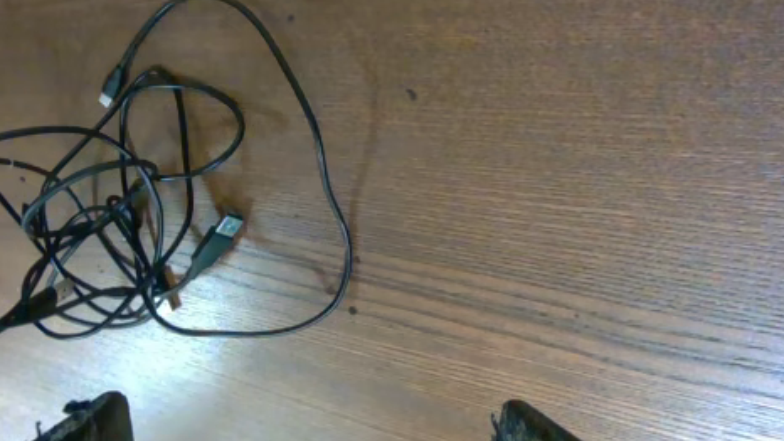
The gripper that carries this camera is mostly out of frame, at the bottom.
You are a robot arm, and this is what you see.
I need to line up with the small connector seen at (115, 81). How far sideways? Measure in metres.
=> Centering the tool tip on the small connector seen at (115, 81) calls for a sideways translation of 0.126 metres left.
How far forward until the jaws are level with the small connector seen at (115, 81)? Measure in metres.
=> The small connector seen at (115, 81) lies ahead of the gripper tips, along the gripper axis, by 0.266 metres.
